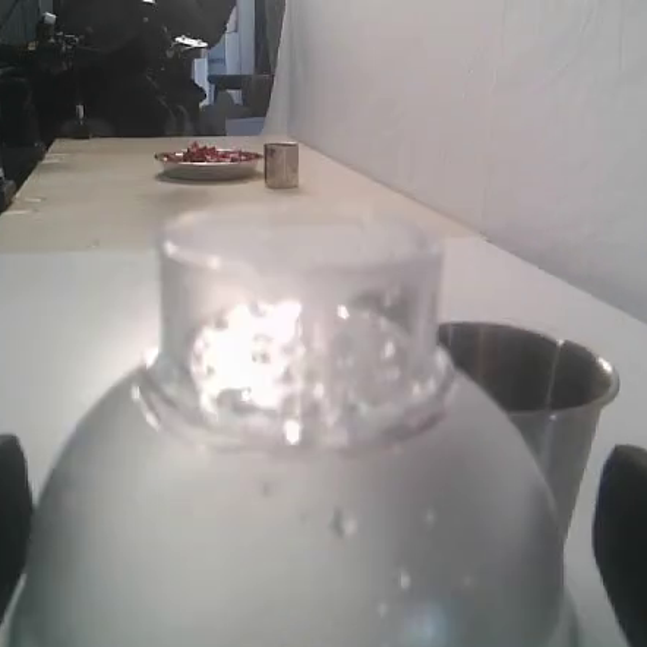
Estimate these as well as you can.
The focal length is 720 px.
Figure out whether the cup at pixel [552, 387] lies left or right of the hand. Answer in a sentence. To grasp the cup at pixel [552, 387], the jaws have to slide right.
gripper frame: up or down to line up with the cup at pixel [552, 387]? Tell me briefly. It's down.
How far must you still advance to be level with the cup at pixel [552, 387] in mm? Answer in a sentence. Projected onto the approach axis, the distance from the fingertips to the cup at pixel [552, 387] comes to 176 mm.
